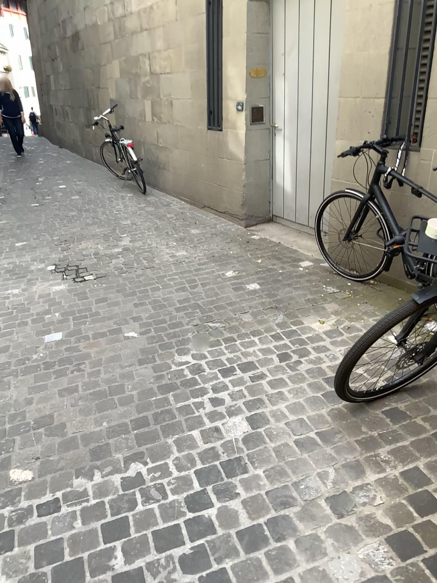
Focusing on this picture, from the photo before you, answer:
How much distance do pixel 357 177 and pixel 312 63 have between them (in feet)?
4.02

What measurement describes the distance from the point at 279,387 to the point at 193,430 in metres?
0.52

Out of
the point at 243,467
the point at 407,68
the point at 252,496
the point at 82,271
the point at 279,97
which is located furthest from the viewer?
the point at 279,97

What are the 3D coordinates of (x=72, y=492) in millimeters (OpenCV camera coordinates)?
(-576, 823, 1927)

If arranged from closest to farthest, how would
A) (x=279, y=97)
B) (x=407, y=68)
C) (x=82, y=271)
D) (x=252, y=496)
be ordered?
(x=252, y=496), (x=407, y=68), (x=82, y=271), (x=279, y=97)

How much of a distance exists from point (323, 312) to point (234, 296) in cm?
67

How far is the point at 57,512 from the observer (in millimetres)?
1841

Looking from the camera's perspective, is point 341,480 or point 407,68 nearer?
point 341,480

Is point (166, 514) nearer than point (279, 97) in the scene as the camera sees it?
Yes

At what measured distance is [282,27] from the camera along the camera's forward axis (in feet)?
14.7

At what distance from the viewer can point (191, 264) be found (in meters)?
4.20

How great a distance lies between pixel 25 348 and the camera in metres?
3.03

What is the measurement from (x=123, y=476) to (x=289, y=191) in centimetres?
360

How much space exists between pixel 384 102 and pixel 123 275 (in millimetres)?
2371

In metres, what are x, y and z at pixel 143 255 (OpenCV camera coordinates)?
(-0.69, -0.28, 4.48)

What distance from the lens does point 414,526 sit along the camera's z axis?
5.52ft

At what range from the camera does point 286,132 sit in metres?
4.75

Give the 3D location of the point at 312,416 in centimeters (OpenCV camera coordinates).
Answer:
(44, 61, 224)

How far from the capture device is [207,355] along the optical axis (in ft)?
9.22

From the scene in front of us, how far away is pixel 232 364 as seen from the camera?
270 cm

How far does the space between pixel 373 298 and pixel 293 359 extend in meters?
0.95

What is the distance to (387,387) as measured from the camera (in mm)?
2221
